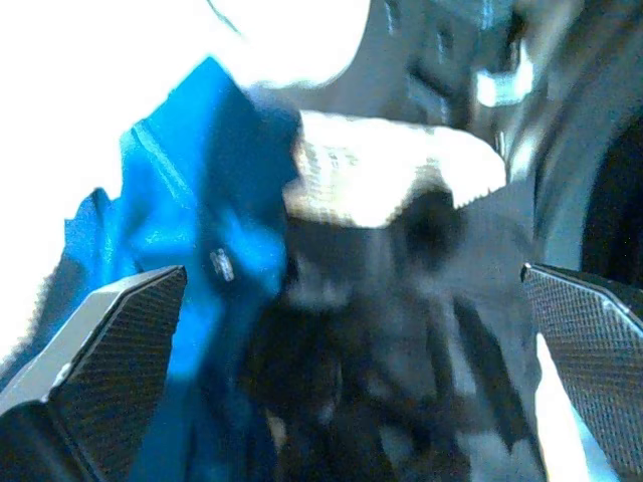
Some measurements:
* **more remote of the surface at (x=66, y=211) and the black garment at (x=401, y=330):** the surface at (x=66, y=211)
